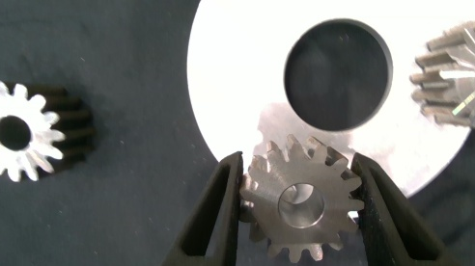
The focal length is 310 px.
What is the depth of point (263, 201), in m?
0.104
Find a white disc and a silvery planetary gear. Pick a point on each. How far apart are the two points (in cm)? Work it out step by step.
White disc: at (247, 32), depth ≈ 13.7 cm
Silvery planetary gear: at (15, 136), depth ≈ 13.4 cm
Gap across the image ≈ 11.0 cm
Depth gap = 13.7 − 13.4 = 0.3 cm
Total distance = √(gap across the image² + depth gap²) = √(11.0² + 0.3²) = 11.0 cm
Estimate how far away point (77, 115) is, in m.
0.143
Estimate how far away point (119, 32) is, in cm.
14.3
